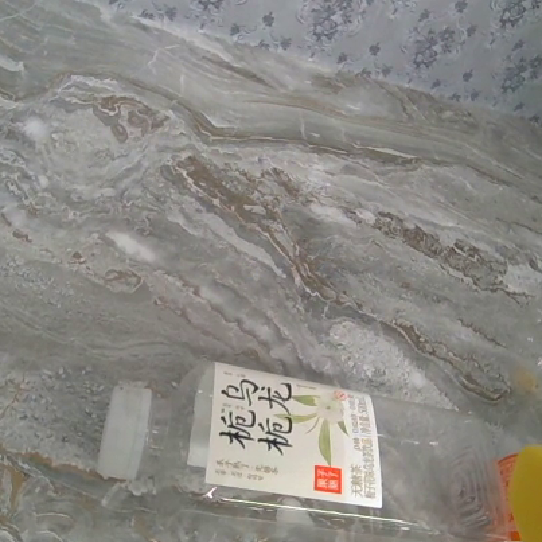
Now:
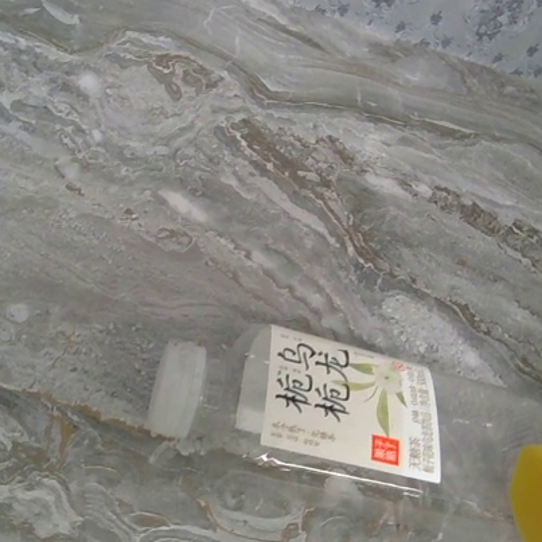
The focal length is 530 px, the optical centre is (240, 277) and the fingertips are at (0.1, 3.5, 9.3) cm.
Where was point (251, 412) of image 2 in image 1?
[200, 448]
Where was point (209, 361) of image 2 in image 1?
[154, 402]
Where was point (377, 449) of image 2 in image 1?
[319, 479]
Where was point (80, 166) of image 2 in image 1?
[26, 212]
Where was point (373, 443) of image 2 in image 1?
[315, 473]
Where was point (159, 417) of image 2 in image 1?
[107, 460]
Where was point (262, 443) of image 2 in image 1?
[207, 481]
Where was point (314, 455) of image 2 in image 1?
[258, 489]
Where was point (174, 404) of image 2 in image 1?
[121, 446]
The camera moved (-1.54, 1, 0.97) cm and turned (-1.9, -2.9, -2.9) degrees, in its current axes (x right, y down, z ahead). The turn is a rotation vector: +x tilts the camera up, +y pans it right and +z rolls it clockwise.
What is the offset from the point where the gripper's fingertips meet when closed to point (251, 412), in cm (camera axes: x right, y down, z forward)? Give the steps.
In image 1: (200, 448)
Lens distortion: small
Corrected for the turn = (200, 448) rotated by (1.9, 2.9, 2.9) degrees = (219, 427)
Disparity in x = 219 - 251 = -32 px
Pixels from centre = 219 - 240 = -21 px
Depth = (focal length * move right - pixels from centre * move ahead) / disparity = (530 * (-1.54) - (-21) * 0.97) / (-32) = (-816.2 - (-20.37)) / (-32) = -795.83 / (-32) = 24.9 cm
Right of the camera = (x - centre x) * depth / focal length = (251 - 240) * 24.9 / 530 = 0.5 cm
Down from the camera = (y - centre y) * depth / focal length = (412 - 277) * 24.9 / 530 = 6.3 cm
Offset = (right, down, depth) - fingertips = (0.5, 6.3, 24.9) - (0.1, 3.5, 9.3) = (0.4, 2.8, 15.6) cm
Between the fingers? no
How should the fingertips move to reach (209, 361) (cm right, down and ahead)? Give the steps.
In image 1: (154, 402)
Lens distortion: small
Corrected for the turn = (154, 402) rotated by (1.9, 2.9, 2.9) degrees = (176, 379)
Disparity in x = 176 - 209 = -33 px
Pixels from centre = 176 - 240 = -64 px
Depth = (focal length * move right - pixels from centre * move ahead) / disparity = (530 * (-1.54) - (-64) * 0.97) / (-33) = (-816.2 - (-62.08)) / (-33) = -754.12 / (-33) = 22.9 cm
Right of the camera = (x - centre x) * depth / focal length = (209 - 240) * 22.9 / 530 = -1.3 cm
Down from the camera = (y - centre y) * depth / focal length = (361 - 277) * 22.9 / 530 = 3.6 cm
Offset = (right, down, depth) - fingertips = (-1.3, 3.6, 22.9) - (0.1, 3.5, 9.3) = (-1.4, 0.1, 13.6) cm
Between the fingers? no
